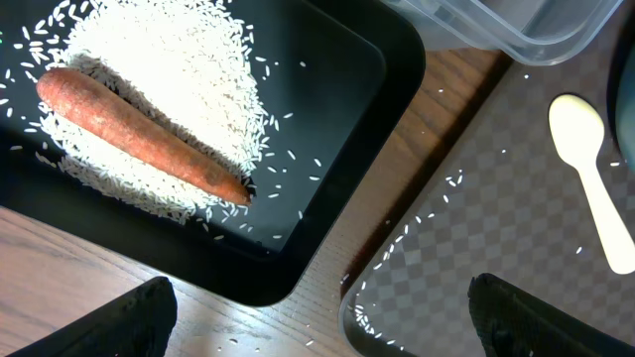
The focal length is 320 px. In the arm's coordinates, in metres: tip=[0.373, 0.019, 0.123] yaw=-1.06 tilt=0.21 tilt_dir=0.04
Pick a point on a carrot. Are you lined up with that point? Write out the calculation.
Carrot: pixel (75, 95)
Spot straight below the gripper: (299, 178)
Offset right in the picture ≈ -0.119 m
Offset up in the picture ≈ 0.054 m
Picture right, in the arm's axes = (cos(yaw), sin(yaw)) = (cos(-1.06), sin(-1.06)) = (0.489, -0.872)
Picture up, in the arm's axes = (-sin(yaw), cos(yaw)) = (0.872, 0.489)
Move = offset right * picture right + offset up * picture up = -0.119 * (0.489, -0.872) + 0.054 * (0.872, 0.489) = (-0.011, 0.130) m
New position = tip + move = (0.373, 0.019) + (-0.011, 0.130) = (0.362, 0.149) m
Distance to move = sqrt((-0.011)^2 + 0.130^2) = 0.130 m
Lined up (within 0.02 m)? 0.130 >= 0.02, so no
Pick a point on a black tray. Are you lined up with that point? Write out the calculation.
Black tray: pixel (347, 94)
Spot straight below the gripper: (299, 178)
Offset right in the picture ≈ 0.030 m
Offset up in the picture ≈ 0.055 m
Picture right, in the arm's axes = (cos(yaw), sin(yaw)) = (cos(-1.06), sin(-1.06)) = (0.489, -0.872)
Picture up, in the arm's axes = (-sin(yaw), cos(yaw)) = (0.872, 0.489)
Move = offset right * picture right + offset up * picture up = 0.030 * (0.489, -0.872) + 0.055 * (0.872, 0.489) = (0.063, 0.001) m
New position = tip + move = (0.373, 0.019) + (0.063, 0.001) = (0.436, 0.020) m
Distance to move = sqrt(0.063^2 + 0.001^2) = 0.063 m
Lined up (within 0.02 m)? 0.063 >= 0.02, so no
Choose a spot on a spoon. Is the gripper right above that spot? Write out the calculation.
Spoon: pixel (576, 124)
Spot straight below the gripper: (299, 178)
Offset right in the picture ≈ 0.191 m
Offset up in the picture ≈ 0.038 m
Picture right, in the arm's axes = (cos(yaw), sin(yaw)) = (cos(-1.06), sin(-1.06)) = (0.489, -0.872)
Picture up, in the arm's axes = (-sin(yaw), cos(yaw)) = (0.872, 0.489)
Move = offset right * picture right + offset up * picture up = 0.191 * (0.489, -0.872) + 0.038 * (0.872, 0.489) = (0.127, -0.148) m
New position = tip + move = (0.373, 0.019) + (0.127, -0.148) = (0.500, -0.129) m
Distance to move = sqrt(0.127^2 + (-0.148)^2) = 0.195 m
Lined up (within 0.02 m)? 0.195 >= 0.02, so no
